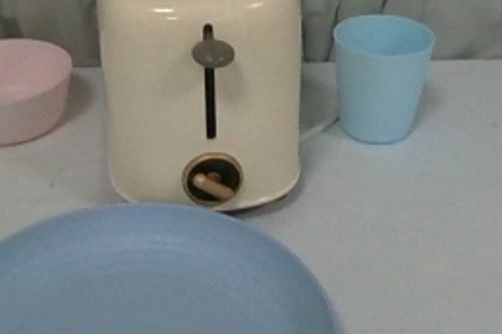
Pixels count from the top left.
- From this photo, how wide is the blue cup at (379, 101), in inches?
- 2.6 inches.
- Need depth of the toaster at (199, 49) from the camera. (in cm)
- 44.5 centimeters.
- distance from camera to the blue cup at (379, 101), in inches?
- 23.0 inches.
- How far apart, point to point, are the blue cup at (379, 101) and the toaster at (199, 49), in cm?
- 19.8 centimeters.
